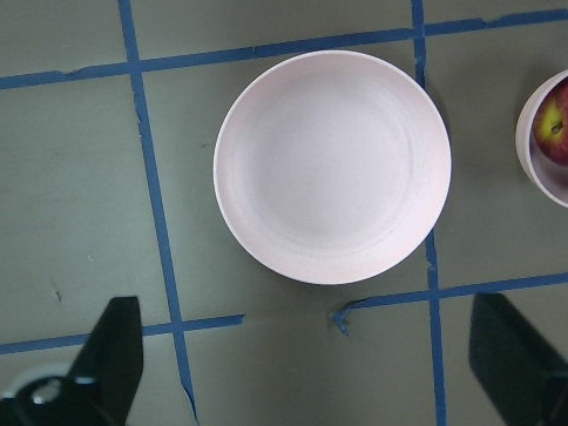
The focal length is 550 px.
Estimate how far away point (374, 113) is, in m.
0.469
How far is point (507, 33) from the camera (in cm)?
46.5
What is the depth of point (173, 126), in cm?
47.1
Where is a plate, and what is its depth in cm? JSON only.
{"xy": [332, 166], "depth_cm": 47.9}
